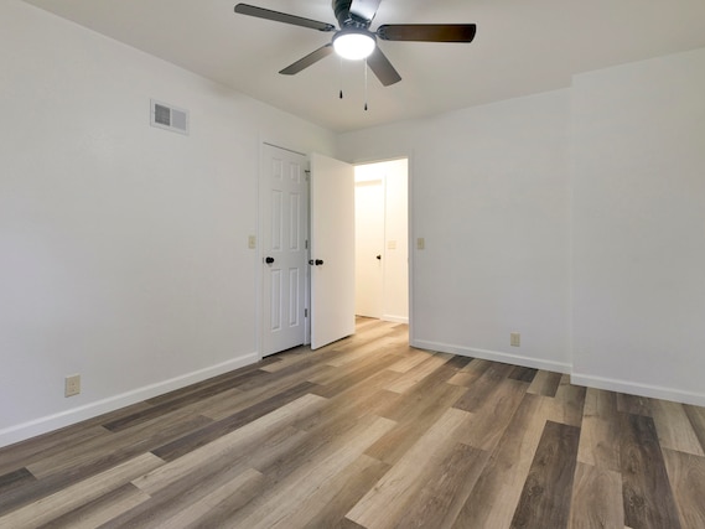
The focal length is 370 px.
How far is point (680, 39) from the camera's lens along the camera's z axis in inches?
93.4

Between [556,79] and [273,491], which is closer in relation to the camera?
[273,491]

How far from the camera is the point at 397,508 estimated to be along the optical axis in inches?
60.2

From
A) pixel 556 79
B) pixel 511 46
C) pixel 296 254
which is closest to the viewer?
pixel 511 46

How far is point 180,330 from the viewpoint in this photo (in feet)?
9.29

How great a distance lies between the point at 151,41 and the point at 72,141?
0.83m

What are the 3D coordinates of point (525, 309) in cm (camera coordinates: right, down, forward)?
(156, 40, 334)

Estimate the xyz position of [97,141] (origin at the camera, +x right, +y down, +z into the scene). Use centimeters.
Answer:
(-161, -77, 234)

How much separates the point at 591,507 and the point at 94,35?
11.9 ft

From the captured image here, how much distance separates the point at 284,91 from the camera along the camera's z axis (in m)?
3.18

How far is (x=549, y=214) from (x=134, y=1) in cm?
327

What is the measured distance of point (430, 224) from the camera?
3822 mm

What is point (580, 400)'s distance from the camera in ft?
8.58

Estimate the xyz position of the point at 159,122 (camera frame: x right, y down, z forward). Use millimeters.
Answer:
(-1388, -1022, 2662)

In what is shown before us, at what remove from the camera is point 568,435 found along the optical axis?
6.99ft

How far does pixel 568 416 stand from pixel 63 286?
3.21 meters

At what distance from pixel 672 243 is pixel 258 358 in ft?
11.1

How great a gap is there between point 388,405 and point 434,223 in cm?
197

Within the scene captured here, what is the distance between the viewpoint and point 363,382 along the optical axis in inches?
116

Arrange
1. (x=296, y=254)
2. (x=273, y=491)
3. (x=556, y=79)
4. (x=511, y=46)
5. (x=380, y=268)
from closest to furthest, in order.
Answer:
(x=273, y=491)
(x=511, y=46)
(x=556, y=79)
(x=296, y=254)
(x=380, y=268)

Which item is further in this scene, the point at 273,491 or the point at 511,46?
the point at 511,46

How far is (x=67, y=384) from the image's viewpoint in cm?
223

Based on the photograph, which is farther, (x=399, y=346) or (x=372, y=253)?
(x=372, y=253)
